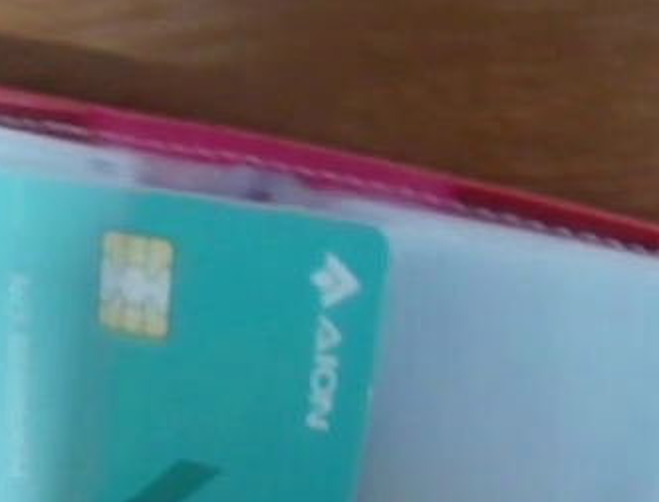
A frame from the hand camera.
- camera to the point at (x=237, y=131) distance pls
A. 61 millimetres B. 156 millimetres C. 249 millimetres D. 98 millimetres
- D
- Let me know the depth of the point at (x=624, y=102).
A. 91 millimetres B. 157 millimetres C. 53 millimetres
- A
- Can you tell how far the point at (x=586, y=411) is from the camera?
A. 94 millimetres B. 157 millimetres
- A
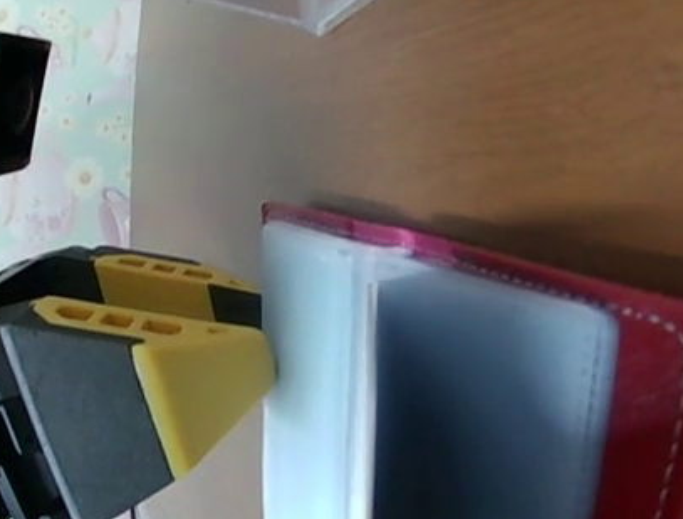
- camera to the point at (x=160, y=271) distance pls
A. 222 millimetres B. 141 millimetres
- A
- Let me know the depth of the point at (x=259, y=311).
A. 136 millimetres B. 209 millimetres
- B
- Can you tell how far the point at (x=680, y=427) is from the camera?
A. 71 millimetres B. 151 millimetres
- A
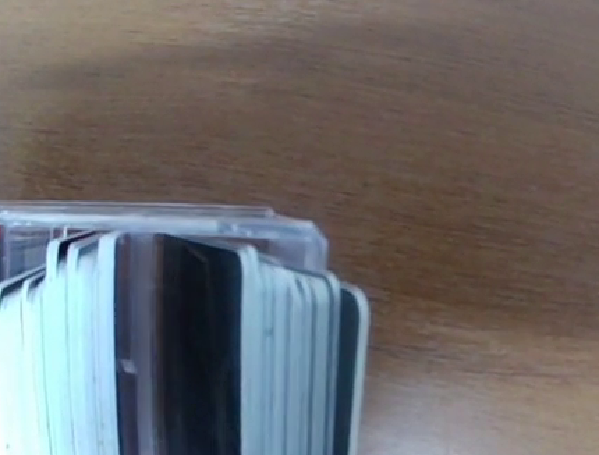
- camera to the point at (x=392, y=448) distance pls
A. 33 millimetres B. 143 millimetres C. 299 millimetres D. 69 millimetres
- B
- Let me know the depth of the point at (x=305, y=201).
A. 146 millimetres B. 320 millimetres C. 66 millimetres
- A
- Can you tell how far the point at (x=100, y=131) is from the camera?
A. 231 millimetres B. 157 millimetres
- B
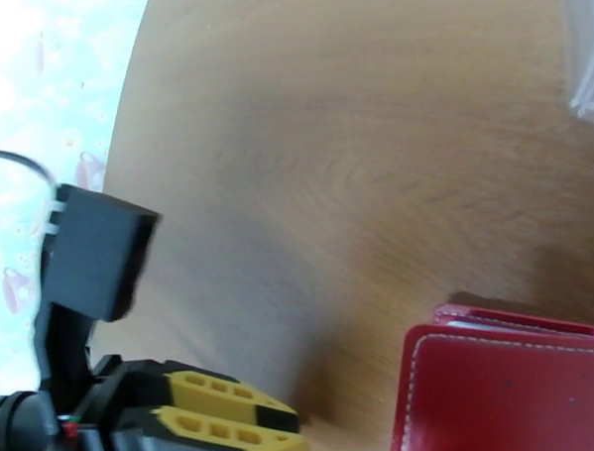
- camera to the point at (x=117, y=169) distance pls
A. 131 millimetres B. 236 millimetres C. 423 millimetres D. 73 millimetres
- C
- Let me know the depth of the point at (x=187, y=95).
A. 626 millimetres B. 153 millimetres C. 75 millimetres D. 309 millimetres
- D
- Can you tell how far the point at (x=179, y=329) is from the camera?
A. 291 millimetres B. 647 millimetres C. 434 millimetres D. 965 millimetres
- A
